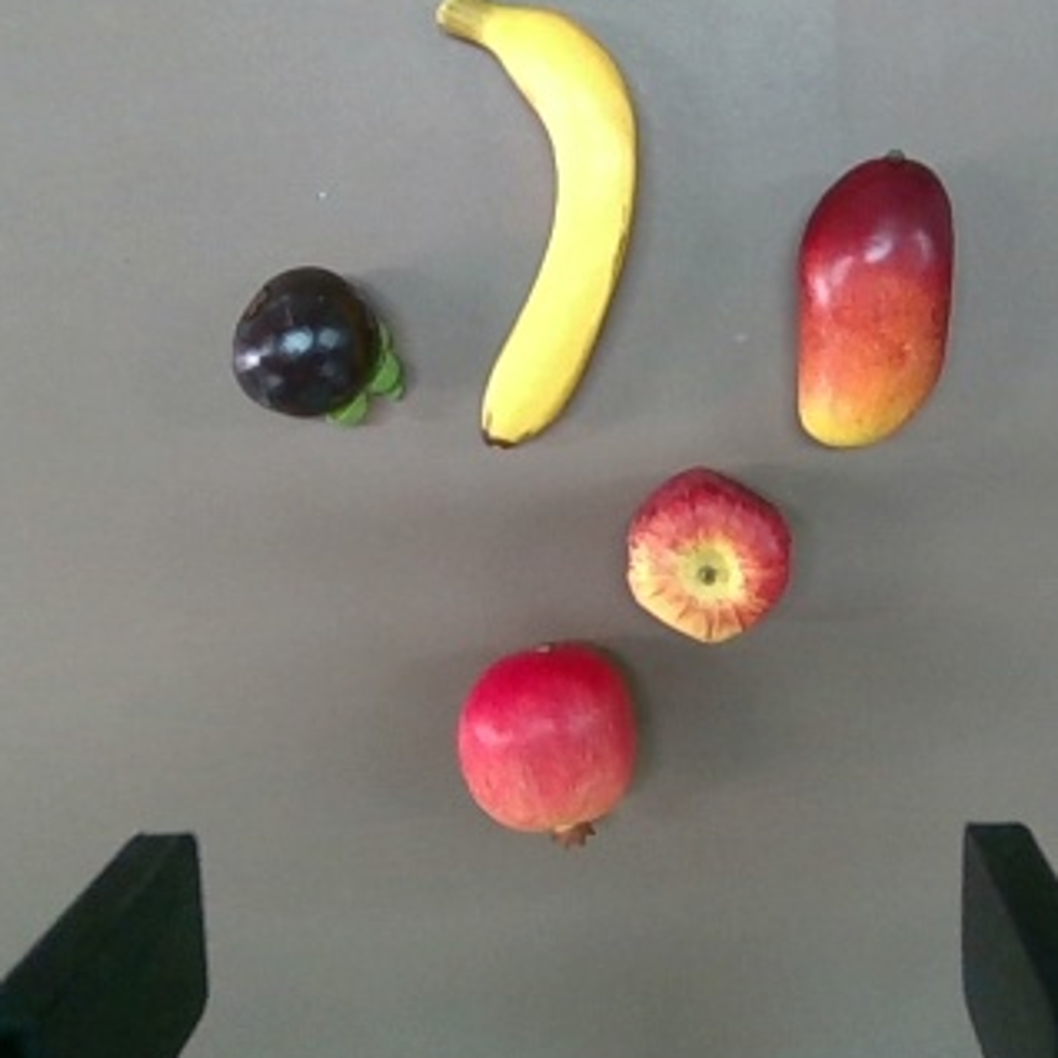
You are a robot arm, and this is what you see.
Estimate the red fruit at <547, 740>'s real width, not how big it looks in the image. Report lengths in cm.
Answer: Approximately 7.5 centimeters.
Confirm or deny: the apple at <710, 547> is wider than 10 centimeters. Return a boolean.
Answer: False
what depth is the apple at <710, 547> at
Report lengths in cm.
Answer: Close to 52.7 centimeters.
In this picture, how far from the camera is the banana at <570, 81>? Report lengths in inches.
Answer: It's 20.7 inches away.
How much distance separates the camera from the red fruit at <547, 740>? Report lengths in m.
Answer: The red fruit at <547, 740> sits about 0.536 meters away.
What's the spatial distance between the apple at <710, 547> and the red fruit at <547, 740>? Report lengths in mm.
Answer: Roughly 106 millimeters.
